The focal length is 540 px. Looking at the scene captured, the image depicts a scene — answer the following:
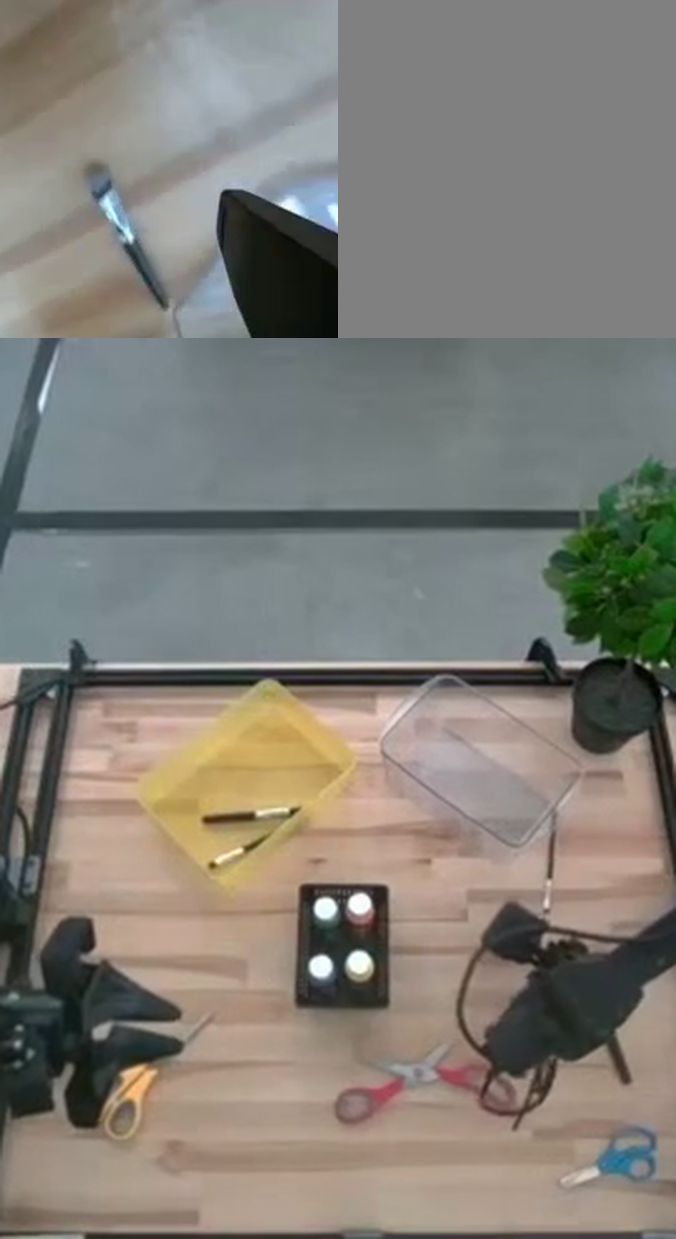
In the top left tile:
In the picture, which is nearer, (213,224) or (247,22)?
(247,22)

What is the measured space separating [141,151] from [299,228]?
0.08 m

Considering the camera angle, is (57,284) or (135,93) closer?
(135,93)

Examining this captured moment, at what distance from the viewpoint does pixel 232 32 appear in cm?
14.0

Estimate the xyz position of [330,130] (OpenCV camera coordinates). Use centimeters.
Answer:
(5.5, -1.4, 20.5)

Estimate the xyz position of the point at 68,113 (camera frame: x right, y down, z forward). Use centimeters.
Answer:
(-2.6, -1.5, 13.9)

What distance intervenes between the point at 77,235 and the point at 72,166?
4.6cm

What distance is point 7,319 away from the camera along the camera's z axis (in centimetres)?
23.8

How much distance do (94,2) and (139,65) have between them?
1.02 inches

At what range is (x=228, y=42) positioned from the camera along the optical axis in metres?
0.14

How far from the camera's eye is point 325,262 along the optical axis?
8.6 centimetres

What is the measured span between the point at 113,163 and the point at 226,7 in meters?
0.06

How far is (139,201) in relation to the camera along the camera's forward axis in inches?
7.62

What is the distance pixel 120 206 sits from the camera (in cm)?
19.1

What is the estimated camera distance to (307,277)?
0.298 ft

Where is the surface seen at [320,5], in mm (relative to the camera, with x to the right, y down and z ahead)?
(38, -42, 145)

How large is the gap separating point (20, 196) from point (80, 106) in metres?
0.04

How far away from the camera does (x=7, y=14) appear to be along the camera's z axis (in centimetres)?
10.5

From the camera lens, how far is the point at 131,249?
223 mm

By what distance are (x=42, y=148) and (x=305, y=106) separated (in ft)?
0.29
